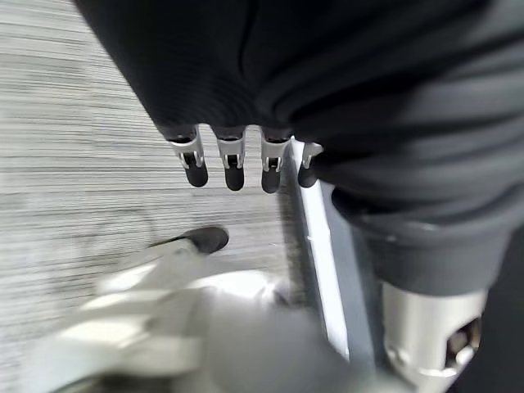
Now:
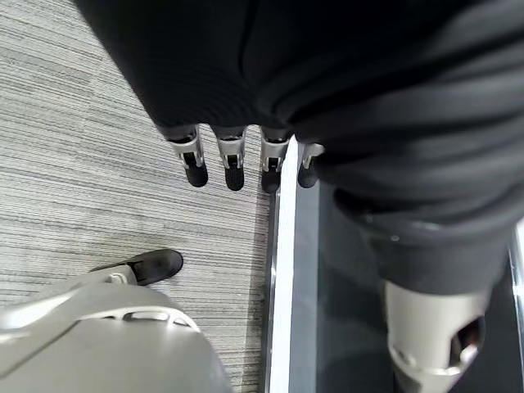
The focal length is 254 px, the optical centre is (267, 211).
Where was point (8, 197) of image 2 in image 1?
[46, 194]
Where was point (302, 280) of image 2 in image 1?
[332, 214]
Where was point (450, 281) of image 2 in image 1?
on the gripper
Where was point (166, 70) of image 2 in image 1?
on the gripper
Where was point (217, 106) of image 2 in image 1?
on the gripper
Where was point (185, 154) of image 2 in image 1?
on the gripper
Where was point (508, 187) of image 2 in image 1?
on the gripper
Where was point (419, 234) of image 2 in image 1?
on the gripper
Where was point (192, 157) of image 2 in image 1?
on the gripper
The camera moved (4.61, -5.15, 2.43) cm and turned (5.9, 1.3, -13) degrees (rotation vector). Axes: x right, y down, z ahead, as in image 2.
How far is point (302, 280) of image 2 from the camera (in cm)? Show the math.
In image 1: (332, 214)
Lens distortion: small
Without the rotation = (332, 214) rotated by (-5.9, -1.3, 13) degrees = (321, 254)
Shift in y = 254 − 280 = -26 px
Pixels from centre = 254 − 211 = 43 px
Depth = (focal length × move down − pixels from centre × move ahead) / shift = (254 × (-5.15) − 43 × 2.43) / (-26) = (-1308.1 − 104.49) / (-26) = -1412.59 / (-26) = 54.3 cm
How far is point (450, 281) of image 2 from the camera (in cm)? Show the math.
In image 1: it moves with the camera, so can't triangulate
Estimated depth ≈ 6.8 cm
